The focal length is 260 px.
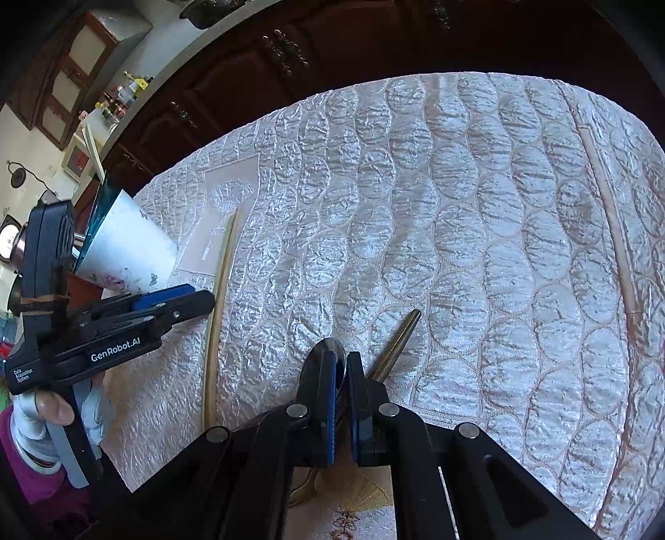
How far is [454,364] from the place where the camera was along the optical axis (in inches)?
4.21

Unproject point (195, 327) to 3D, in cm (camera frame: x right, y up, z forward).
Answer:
(-11.8, -2.8, 19.4)

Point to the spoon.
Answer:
(318, 350)

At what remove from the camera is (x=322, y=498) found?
100mm

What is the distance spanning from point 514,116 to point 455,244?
11.2cm

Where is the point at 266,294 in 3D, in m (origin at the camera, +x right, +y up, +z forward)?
(-0.048, 0.001, 0.174)

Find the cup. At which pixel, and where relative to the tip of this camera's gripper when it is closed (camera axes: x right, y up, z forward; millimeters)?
(125, 249), offset (-220, 84, 69)

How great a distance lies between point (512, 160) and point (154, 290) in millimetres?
360

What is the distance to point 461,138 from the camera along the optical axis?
135 millimetres

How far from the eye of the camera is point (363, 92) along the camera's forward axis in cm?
16.2

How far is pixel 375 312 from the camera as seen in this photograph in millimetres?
136

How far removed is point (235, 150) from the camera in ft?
0.760

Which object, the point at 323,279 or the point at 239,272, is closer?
the point at 323,279

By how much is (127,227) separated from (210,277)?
119 mm

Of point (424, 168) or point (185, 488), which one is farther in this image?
point (424, 168)

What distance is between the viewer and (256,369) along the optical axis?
15.1 cm

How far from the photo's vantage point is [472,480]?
4.5cm

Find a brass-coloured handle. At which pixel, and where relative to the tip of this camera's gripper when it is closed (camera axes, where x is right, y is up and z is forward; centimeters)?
(395,345), offset (2.9, 1.2, -0.6)

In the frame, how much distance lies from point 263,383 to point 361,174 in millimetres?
159

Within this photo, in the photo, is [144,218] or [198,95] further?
[198,95]
